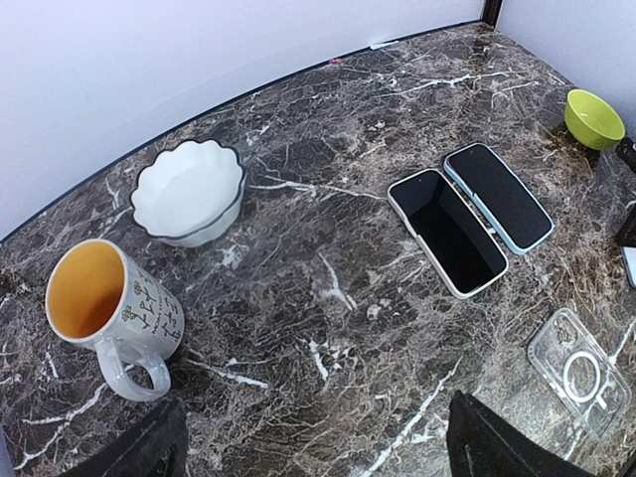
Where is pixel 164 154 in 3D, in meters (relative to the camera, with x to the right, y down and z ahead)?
(-0.179, -0.105, 0.386)

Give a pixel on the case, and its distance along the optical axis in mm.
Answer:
(578, 373), 263 mm

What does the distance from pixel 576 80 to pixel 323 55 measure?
563 millimetres

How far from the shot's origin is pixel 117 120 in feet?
1.411

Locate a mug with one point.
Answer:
(114,313)

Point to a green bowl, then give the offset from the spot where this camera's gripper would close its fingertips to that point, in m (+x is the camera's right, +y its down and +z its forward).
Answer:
(595, 118), offset (0.476, -0.257, 0.314)

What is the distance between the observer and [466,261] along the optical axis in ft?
1.067

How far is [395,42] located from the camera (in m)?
0.555

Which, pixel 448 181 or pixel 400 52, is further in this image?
pixel 400 52

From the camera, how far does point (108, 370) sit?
0.675 ft

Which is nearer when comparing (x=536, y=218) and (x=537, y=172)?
(x=536, y=218)

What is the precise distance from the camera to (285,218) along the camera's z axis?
380 millimetres

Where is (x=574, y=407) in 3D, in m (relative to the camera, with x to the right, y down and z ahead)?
(0.272, 0.173, 0.247)

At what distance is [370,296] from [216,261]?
6.56 inches

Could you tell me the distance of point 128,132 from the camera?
0.456m

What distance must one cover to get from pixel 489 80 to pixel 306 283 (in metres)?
0.465

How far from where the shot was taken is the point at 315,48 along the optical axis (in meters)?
0.519

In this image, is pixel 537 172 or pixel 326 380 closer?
pixel 326 380

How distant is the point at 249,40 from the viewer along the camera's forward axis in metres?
0.450

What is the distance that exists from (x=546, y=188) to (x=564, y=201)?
1.28 inches
